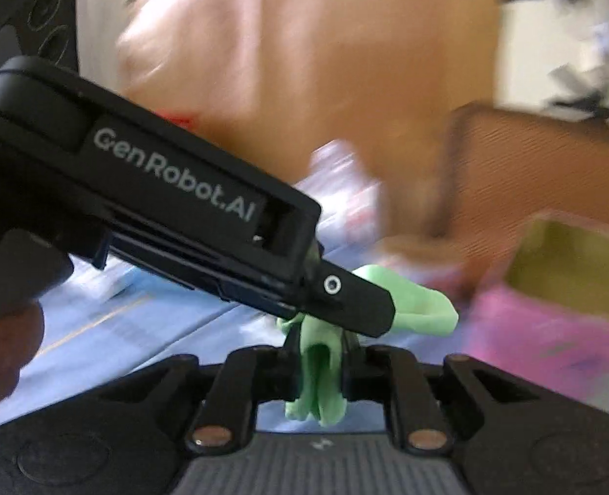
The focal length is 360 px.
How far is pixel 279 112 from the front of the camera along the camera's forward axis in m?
0.594

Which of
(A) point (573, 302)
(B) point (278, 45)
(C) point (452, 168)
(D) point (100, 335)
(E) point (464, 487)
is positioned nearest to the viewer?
(E) point (464, 487)

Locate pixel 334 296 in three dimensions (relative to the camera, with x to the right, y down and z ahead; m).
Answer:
(0.008, 0.013, 0.099)

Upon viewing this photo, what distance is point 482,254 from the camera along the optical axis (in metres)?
0.456

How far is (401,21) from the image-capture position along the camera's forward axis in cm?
46.4

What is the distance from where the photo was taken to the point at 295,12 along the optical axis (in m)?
0.525

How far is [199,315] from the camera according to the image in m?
0.294

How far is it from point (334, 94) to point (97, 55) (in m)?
0.652

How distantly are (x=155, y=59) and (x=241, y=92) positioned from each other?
24.2 cm

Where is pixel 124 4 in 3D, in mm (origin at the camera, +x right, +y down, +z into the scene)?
(-449, -594, 668)

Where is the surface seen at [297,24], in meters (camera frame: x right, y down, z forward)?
(-0.015, -0.375, 0.531)

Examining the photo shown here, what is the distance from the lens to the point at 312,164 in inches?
23.48

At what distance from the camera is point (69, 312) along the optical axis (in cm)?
27.8

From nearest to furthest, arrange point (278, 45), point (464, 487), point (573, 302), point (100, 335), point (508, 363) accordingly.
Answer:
point (464, 487), point (508, 363), point (100, 335), point (573, 302), point (278, 45)

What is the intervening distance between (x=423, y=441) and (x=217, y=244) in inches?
2.20

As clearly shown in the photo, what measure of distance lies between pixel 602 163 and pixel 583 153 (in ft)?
0.112

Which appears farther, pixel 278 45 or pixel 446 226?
pixel 278 45

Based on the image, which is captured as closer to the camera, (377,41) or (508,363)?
(508,363)

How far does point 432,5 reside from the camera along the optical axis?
43.4cm

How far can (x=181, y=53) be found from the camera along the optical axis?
632 mm

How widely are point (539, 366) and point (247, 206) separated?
203 mm

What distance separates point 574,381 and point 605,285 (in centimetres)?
29.3
